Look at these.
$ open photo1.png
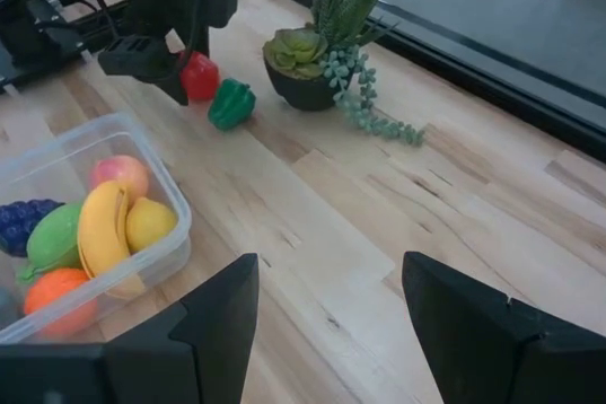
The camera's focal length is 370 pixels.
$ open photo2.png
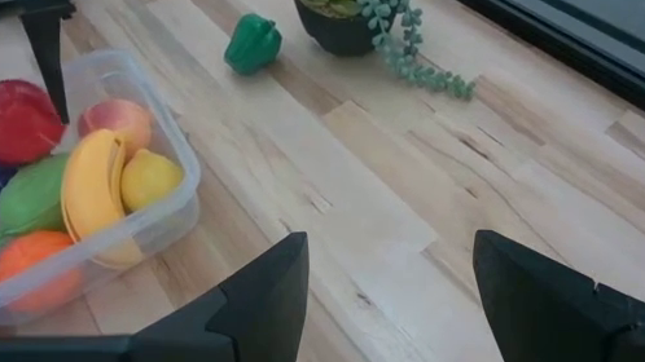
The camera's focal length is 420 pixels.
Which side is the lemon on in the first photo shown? Left
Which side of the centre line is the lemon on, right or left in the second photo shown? Left
